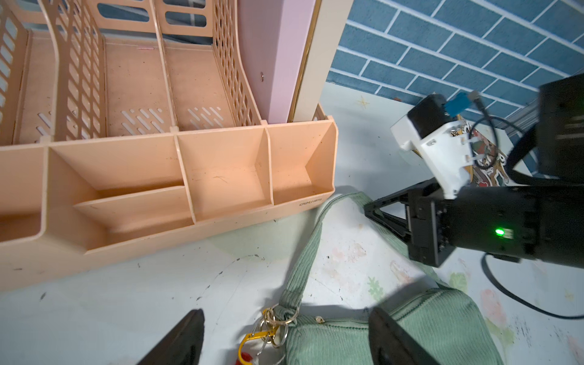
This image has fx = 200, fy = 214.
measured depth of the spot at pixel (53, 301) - 17.5 cm.
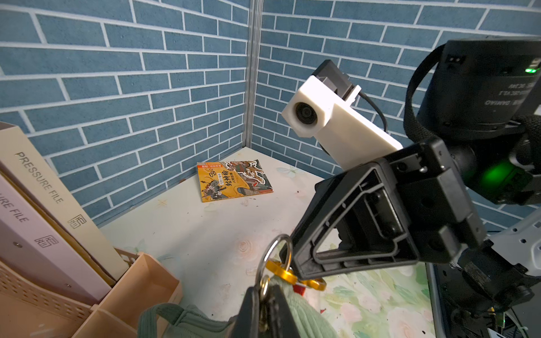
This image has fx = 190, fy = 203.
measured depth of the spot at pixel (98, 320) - 24.3 cm.
